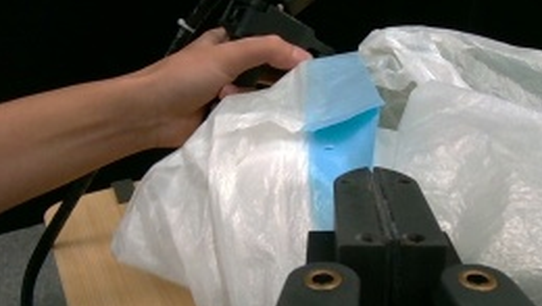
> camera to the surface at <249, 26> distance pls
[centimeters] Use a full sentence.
Seen from the camera, the surface at <249, 26> lies at a depth of 34.4 cm.
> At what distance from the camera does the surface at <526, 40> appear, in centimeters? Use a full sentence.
Along the camera's viewing axis, the surface at <526, 40> is 146.8 cm out.
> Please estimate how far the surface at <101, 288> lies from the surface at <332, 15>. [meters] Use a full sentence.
Going straight from the surface at <101, 288> to the surface at <332, 15> covers 1.142 m.
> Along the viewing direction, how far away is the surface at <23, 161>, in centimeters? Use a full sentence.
Seen from the camera, the surface at <23, 161> lies at a depth of 31.8 cm.
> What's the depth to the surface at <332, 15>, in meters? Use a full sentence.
The range from the camera to the surface at <332, 15> is 1.348 m.
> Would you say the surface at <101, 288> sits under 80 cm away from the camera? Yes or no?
yes
